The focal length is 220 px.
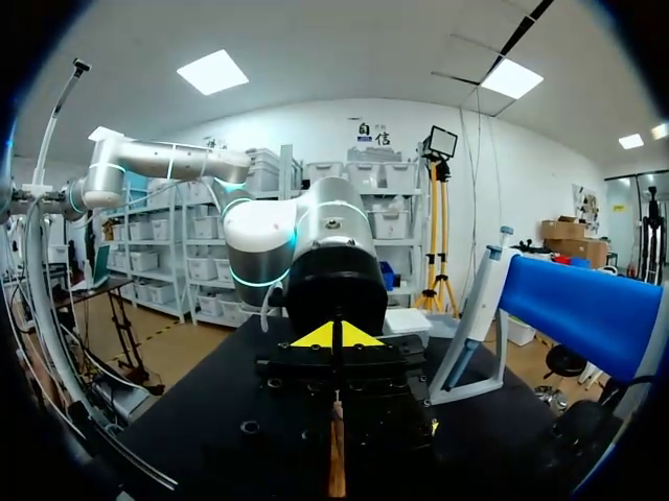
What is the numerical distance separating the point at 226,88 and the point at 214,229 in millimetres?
1563

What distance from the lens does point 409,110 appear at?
220.2cm

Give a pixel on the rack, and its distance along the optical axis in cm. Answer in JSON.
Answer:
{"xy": [493, 303], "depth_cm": 20.9}

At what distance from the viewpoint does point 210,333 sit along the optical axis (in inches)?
72.76

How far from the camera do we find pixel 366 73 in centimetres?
175.3

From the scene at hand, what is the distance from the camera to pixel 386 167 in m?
1.769

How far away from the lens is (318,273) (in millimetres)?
123

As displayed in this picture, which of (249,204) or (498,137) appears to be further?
(498,137)

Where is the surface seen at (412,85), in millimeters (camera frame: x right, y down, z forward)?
(804, -1745, 1864)

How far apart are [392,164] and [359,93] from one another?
1167 millimetres

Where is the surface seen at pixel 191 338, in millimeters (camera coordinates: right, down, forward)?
(-1465, 946, 1685)

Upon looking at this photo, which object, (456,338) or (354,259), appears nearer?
(354,259)

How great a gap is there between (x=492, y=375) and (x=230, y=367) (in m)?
0.542

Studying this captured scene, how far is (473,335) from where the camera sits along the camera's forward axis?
0.215m

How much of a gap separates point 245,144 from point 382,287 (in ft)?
9.220

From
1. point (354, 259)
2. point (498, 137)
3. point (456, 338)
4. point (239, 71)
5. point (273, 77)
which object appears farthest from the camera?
point (498, 137)

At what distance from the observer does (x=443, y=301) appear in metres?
2.235

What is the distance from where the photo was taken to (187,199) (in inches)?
75.41
